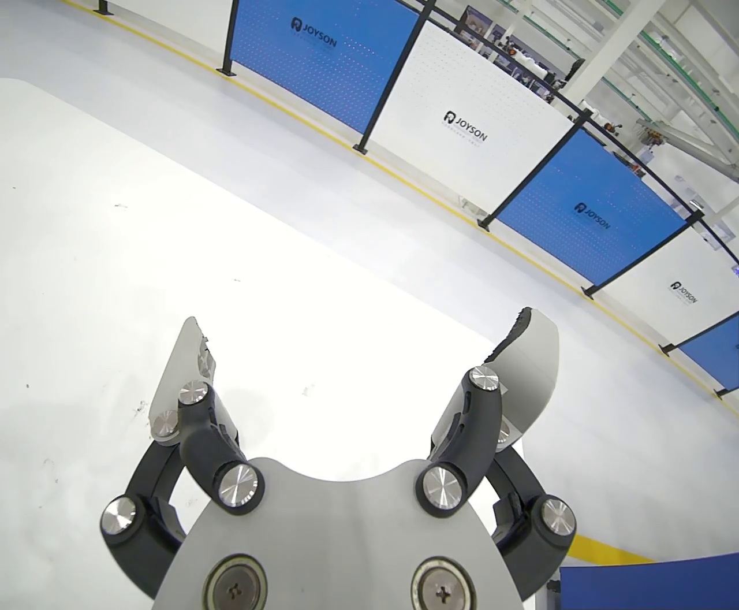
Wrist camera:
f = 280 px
depth reading for the spot at pixel <483, 25> - 336 cm.
farther object (the spot at pixel <607, 358> | the spot at pixel <485, 573>) - The spot at pixel <607, 358>.
depth of the spot at pixel <208, 142> - 173 cm.
